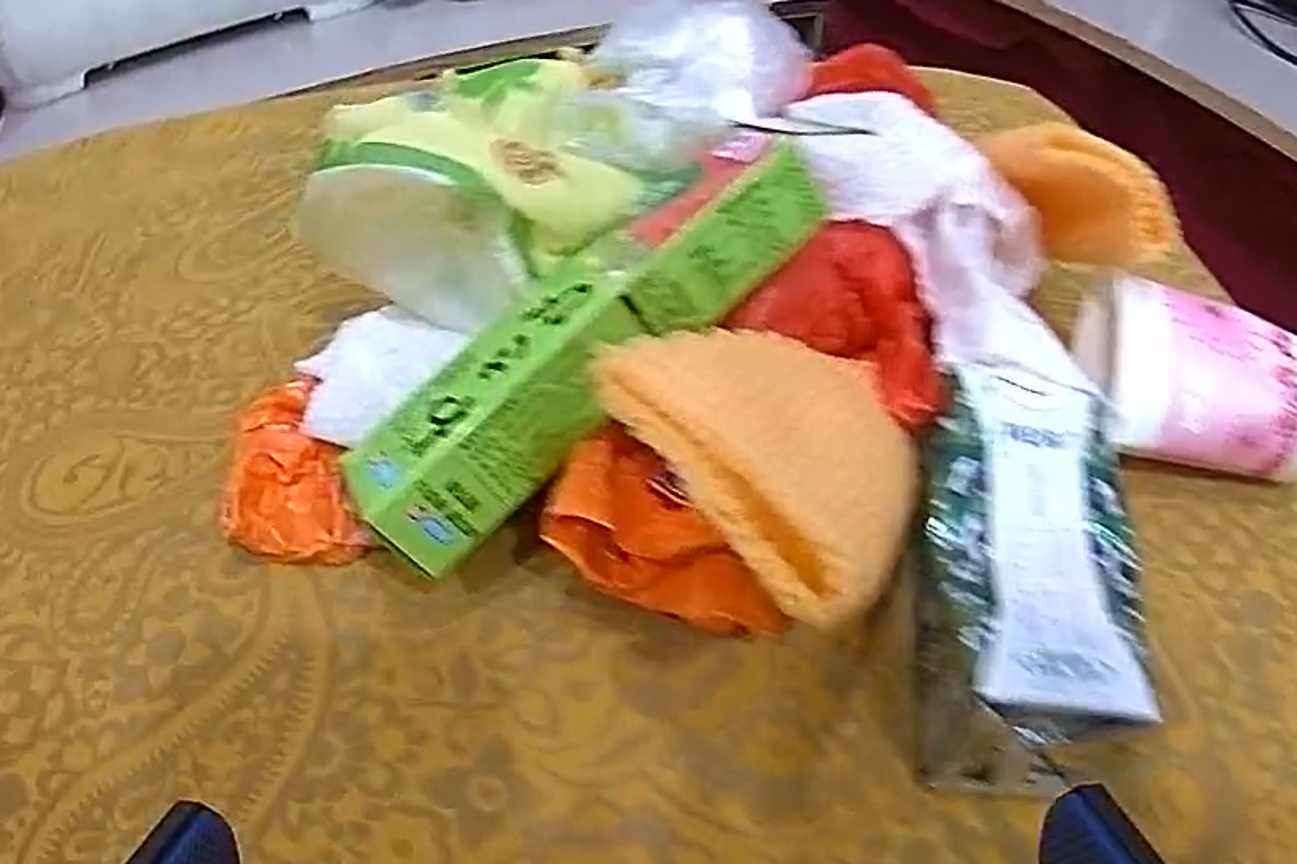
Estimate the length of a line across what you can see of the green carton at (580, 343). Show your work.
True size ≈ 14.5 cm
Edges: (376, 534), (792, 147)
Apparent size = √((792 - 376)² + (534 - 147)²) = 568 px
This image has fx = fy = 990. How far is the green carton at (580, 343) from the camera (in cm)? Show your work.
Depth = focal length × true size / apparent size = 990 × 14.5 / 568 = 25.3 cm
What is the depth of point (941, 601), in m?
0.23
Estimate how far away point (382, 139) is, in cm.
26.0
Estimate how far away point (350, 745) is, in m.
0.24
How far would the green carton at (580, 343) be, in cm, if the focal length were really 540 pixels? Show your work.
Depth = focal length × true size / apparent size = 540 × 14.5 / 568 = 13.8 cm
